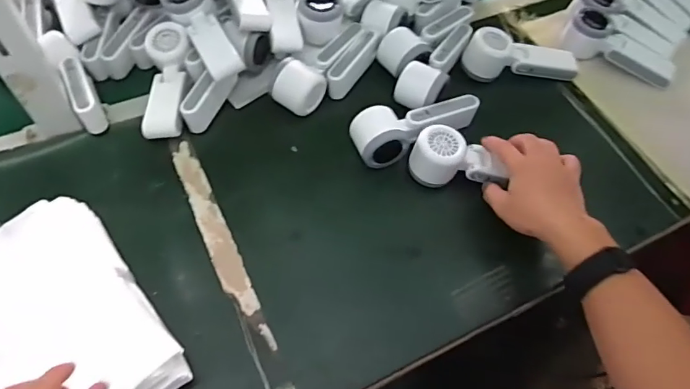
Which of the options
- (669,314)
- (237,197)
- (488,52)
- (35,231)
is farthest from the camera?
(488,52)

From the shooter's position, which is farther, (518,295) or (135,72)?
(135,72)

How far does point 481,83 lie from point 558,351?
406 mm

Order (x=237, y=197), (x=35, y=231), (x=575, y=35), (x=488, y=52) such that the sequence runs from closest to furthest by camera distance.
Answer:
(x=35, y=231)
(x=237, y=197)
(x=488, y=52)
(x=575, y=35)

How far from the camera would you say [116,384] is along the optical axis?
15.77 inches

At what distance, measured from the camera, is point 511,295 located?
508mm

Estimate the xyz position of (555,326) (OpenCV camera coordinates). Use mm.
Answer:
(316, 198, 717)

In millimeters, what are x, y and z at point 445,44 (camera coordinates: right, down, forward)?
(137, -205, 650)

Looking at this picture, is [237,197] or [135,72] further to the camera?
[135,72]

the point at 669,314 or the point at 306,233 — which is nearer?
the point at 669,314

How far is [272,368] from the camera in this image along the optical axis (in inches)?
17.84

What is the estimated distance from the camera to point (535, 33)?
0.73 m

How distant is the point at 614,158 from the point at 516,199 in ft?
0.79

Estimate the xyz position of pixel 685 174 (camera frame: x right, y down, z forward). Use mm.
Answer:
(450, -27, 627)

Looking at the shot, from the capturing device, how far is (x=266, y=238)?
0.52 metres

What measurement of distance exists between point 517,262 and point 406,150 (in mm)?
179

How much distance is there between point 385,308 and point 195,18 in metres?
0.42

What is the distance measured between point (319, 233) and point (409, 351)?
15.6 cm

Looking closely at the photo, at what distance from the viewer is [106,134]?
1.896 feet

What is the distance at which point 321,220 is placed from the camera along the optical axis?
539mm

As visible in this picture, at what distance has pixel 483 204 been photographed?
1.801 feet

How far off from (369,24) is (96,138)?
37.7 centimetres

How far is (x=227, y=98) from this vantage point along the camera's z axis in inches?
24.27
